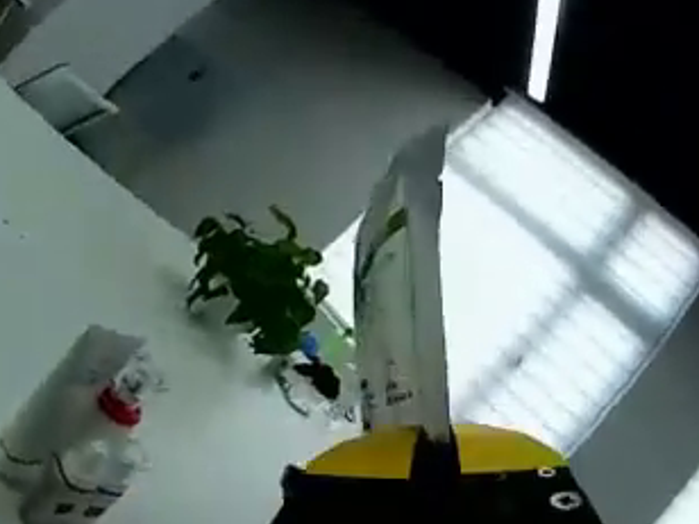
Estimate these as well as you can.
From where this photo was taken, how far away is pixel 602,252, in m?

2.48

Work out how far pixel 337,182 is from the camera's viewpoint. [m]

2.92

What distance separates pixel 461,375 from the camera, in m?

2.48

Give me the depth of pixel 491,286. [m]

2.59

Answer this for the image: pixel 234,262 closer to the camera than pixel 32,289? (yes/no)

no

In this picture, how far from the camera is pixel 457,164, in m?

2.85

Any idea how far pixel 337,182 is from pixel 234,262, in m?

1.88

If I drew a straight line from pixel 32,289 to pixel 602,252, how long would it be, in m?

2.69

